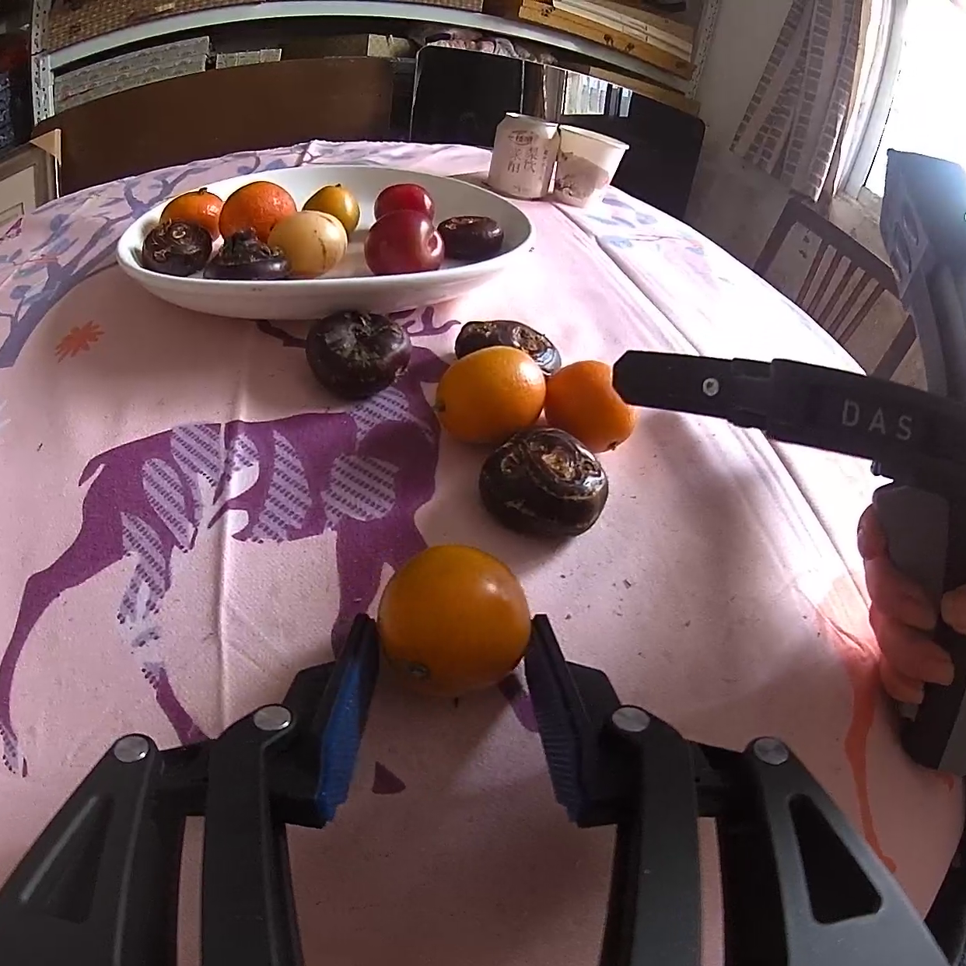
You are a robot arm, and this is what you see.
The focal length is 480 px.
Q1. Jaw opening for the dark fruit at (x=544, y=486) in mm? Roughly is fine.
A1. 43 mm

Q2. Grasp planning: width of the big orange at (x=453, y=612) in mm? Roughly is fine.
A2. 35 mm

